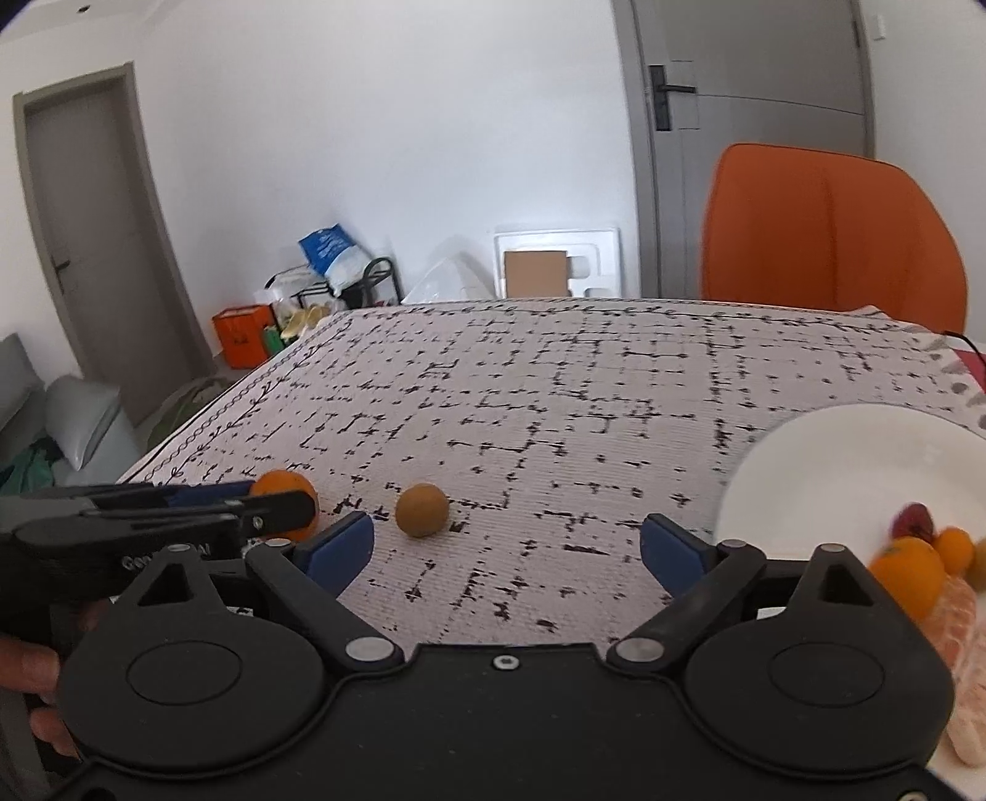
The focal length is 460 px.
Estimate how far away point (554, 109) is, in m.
1.34
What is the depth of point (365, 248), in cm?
187.4
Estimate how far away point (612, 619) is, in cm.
16.8
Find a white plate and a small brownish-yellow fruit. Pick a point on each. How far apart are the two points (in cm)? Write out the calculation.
White plate: at (833, 474), depth ≈ 18.1 cm
Small brownish-yellow fruit: at (423, 507), depth ≈ 21.5 cm
Gap across the image ≈ 19.9 cm
Depth gap = 21.5 - 18.1 = 3.4 cm
Total distance = √(gap across the image² + depth gap²) = √(19.9² + 3.4²) = 20.2 cm
